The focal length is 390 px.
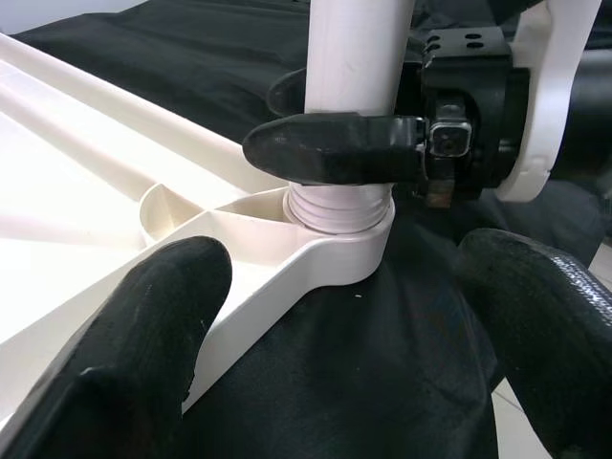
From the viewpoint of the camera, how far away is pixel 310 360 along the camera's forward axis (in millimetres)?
170

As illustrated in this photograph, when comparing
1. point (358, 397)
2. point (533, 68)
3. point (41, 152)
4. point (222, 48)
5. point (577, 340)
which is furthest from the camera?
point (222, 48)

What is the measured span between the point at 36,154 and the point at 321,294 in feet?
0.720

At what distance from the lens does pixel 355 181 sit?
13.5 centimetres

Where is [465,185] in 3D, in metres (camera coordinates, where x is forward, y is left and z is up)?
(0.138, -0.055, 0.015)

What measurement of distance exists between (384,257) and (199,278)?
150 mm

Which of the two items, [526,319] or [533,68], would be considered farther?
[533,68]

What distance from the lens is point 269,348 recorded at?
174mm

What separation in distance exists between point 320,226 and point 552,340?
11.7cm

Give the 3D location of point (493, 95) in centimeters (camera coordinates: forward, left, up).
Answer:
(12.0, -5.6, 4.1)

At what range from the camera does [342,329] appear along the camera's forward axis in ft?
0.599

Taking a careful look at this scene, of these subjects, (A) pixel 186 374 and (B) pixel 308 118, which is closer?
(A) pixel 186 374

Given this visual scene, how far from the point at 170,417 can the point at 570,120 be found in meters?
0.131

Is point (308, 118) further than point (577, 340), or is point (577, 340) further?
point (308, 118)

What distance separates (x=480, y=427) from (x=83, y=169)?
264 millimetres

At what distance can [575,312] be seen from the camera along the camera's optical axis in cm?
6.3

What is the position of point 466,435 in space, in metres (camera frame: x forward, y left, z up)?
(0.152, -0.061, -0.081)

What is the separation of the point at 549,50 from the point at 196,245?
0.109 metres

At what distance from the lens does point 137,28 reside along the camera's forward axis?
19.06 inches

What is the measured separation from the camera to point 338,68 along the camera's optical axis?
0.134 meters

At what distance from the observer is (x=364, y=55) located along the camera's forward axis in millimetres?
131

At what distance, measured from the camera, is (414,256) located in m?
0.220

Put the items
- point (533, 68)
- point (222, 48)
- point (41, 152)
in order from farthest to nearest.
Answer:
point (222, 48) → point (41, 152) → point (533, 68)
